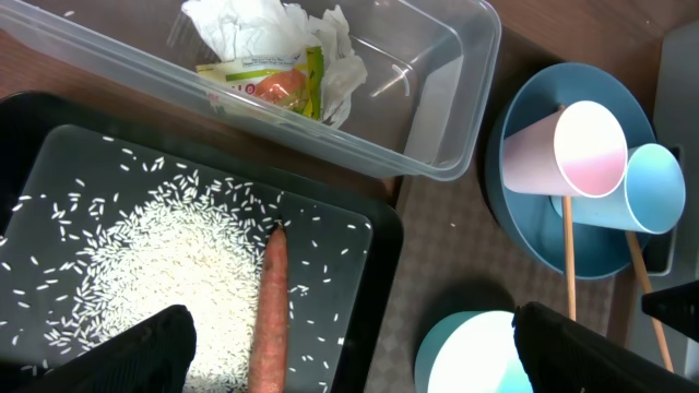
Do you know how far the fingertips are from the light-blue cup at pixel 641,207?

34.2 centimetres away.

Do you know how far the fingertips are from the carrot at pixel 268,358?

18.4 centimetres away.

Do you know how far the fingertips are from the wooden chopstick at pixel 637,257?

35.6 centimetres away.

Do you know how far the fingertips are from the pink cup at pixel 571,140?

29.0 centimetres away.

